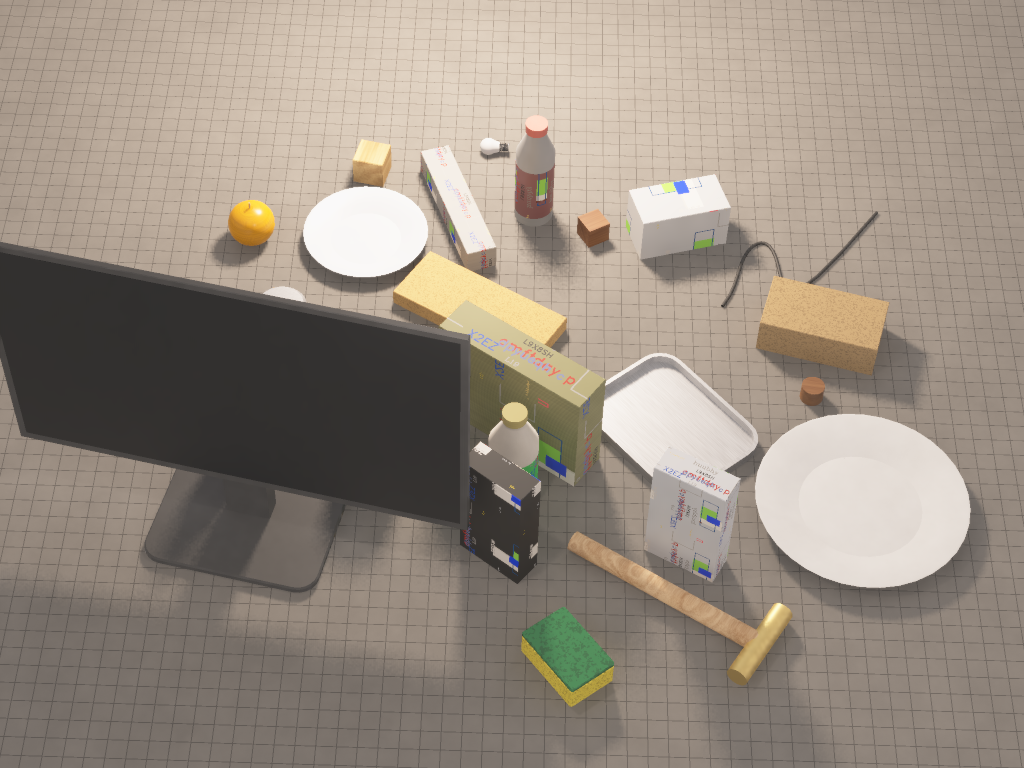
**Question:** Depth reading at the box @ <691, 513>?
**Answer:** 2.42 m

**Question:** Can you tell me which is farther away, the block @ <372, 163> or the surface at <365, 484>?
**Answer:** the block @ <372, 163>

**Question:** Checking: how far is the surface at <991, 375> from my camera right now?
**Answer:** 2.71 m

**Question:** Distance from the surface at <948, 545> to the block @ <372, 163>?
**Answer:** 0.95 m

